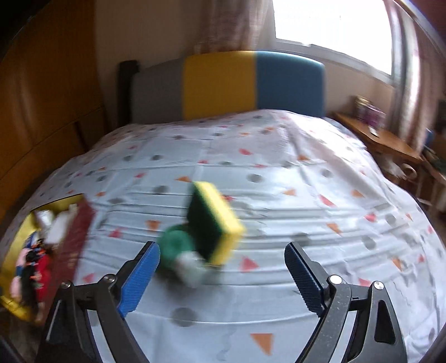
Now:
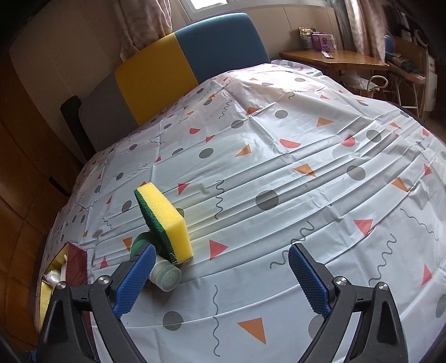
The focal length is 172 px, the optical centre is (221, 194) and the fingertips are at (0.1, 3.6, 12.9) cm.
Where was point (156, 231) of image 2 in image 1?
[213, 230]
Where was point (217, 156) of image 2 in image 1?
[264, 186]
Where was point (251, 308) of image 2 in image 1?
[266, 323]
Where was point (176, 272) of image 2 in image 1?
[203, 273]
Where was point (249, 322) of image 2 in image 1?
[260, 335]
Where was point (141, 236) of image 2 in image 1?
[179, 226]
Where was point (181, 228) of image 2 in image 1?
[238, 236]
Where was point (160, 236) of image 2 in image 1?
[214, 236]
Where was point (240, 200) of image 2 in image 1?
[278, 231]
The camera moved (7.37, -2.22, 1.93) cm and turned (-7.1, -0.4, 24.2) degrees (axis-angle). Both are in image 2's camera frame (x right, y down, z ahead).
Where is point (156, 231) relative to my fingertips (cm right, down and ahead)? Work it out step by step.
In image 1: (213, 230)
Lens distortion: too large to triangulate
Estimated depth ≈ 17.6 cm
Right of the camera ≈ -7.1 cm
Down from the camera ≈ 4.1 cm
Offset = (right, down, depth) − fingertips = (-7.1, 4.1, 17.6) − (0.1, 3.6, 12.9) = (-7.2, 0.5, 4.7) cm
Would closing now pinch that exact spot? no
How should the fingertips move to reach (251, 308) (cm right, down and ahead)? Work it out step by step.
In image 1: (266, 323)
Lens distortion: too large to triangulate
Estimated depth ≈ 14.5 cm
Right of the camera ≈ 3.1 cm
Down from the camera ≈ 11.5 cm
Offset = (right, down, depth) − fingertips = (3.1, 11.5, 14.5) − (0.1, 3.6, 12.9) = (3.0, 7.9, 1.6) cm
Would closing now pinch that exact spot? no
